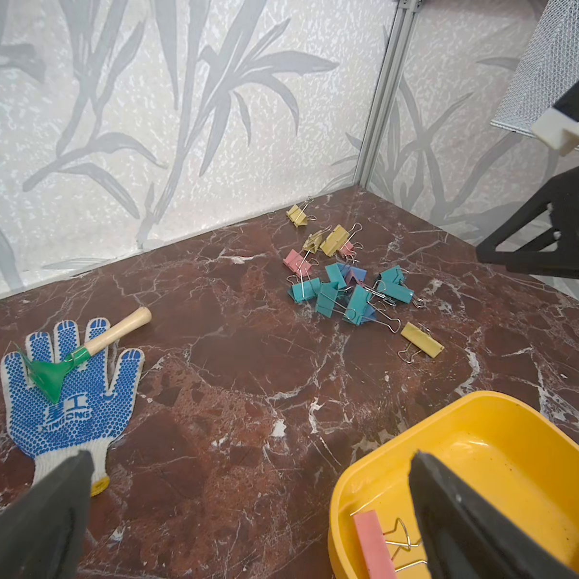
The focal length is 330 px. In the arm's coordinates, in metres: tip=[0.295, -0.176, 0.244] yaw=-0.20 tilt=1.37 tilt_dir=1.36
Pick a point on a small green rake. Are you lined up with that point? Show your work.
Small green rake: pixel (67, 361)
Going straight down, the gripper lands: below the picture
Gap right in the picture: about -0.204 m
Gap up in the picture: about 0.210 m
Picture right, in the arm's axes = (cos(yaw), sin(yaw)) = (cos(-0.20), sin(-0.20)) = (0.980, -0.199)
Picture up, in the arm's axes = (-sin(yaw), cos(yaw)) = (0.199, 0.980)
Move = gap right * picture right + gap up * picture up = -0.204 * (0.980, -0.199) + 0.210 * (0.199, 0.980) = (-0.158, 0.246) m
Target = tip + move = (0.295, -0.176) + (-0.158, 0.246) = (0.137, 0.070) m
Length of the move = sqrt((-0.158)^2 + 0.246^2) = 0.292 m
Lined up (within 0.02 m)? 0.292 >= 0.02, so no
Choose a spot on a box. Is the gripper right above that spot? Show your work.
Box: pixel (513, 451)
Going straight down, the gripper lands: below the picture
Gap right in the picture: about 0.282 m
Gap up in the picture: about 0.116 m
Picture right, in the arm's axes = (cos(yaw), sin(yaw)) = (cos(-0.20), sin(-0.20)) = (0.980, -0.199)
Picture up, in the arm's axes = (-sin(yaw), cos(yaw)) = (0.199, 0.980)
Move = gap right * picture right + gap up * picture up = 0.282 * (0.980, -0.199) + 0.116 * (0.199, 0.980) = (0.299, 0.058) m
Target = tip + move = (0.295, -0.176) + (0.299, 0.058) = (0.594, -0.118) m
Length of the move = sqrt(0.299^2 + 0.058^2) = 0.305 m
Lined up (within 0.02 m)? 0.305 >= 0.02, so no
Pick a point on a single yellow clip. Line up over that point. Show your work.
Single yellow clip: pixel (422, 340)
Going straight down, the gripper lands: below the picture
Gap right in the picture: about 0.258 m
Gap up in the picture: about 0.268 m
Picture right, in the arm's axes = (cos(yaw), sin(yaw)) = (cos(-0.20), sin(-0.20)) = (0.980, -0.199)
Picture up, in the arm's axes = (-sin(yaw), cos(yaw)) = (0.199, 0.980)
Move = gap right * picture right + gap up * picture up = 0.258 * (0.980, -0.199) + 0.268 * (0.199, 0.980) = (0.306, 0.211) m
Target = tip + move = (0.295, -0.176) + (0.306, 0.211) = (0.601, 0.035) m
Length of the move = sqrt(0.306^2 + 0.211^2) = 0.372 m
Lined up to begin with (within 0.02 m)? 0.372 >= 0.02, so no
